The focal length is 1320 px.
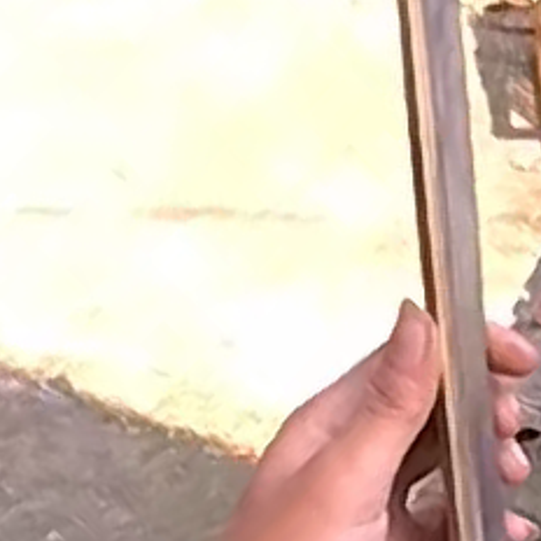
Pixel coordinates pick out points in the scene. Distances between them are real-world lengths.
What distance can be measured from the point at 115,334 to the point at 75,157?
1.038 ft

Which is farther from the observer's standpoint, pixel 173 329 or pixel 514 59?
pixel 514 59

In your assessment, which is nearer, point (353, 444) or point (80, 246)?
point (353, 444)

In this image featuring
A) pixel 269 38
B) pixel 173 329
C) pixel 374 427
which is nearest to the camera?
pixel 374 427

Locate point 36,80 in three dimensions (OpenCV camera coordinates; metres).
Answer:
(-0.318, -0.257, 1.831)

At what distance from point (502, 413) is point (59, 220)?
1220mm

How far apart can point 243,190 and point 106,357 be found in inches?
12.81

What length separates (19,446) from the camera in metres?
1.27

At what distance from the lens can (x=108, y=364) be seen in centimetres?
142.8

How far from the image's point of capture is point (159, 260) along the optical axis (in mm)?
1555

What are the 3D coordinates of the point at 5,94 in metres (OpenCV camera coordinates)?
(-0.352, -0.233, 1.796)

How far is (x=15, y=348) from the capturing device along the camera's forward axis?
1.43 meters

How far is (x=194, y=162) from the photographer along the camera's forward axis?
66.63 inches

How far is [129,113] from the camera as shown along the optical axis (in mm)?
1770

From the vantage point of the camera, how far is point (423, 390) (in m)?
0.39

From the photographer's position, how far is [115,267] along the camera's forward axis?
5.029 feet

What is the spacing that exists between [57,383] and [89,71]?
0.65 meters

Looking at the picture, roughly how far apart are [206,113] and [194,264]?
0.995 ft

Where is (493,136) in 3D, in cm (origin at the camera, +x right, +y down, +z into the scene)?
(29.8, -17.9, 176.9)

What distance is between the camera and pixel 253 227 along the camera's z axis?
1.61 metres

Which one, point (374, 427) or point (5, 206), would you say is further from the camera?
point (5, 206)

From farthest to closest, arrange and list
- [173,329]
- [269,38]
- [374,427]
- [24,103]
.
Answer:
[269,38], [24,103], [173,329], [374,427]

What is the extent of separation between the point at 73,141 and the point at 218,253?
0.914 ft
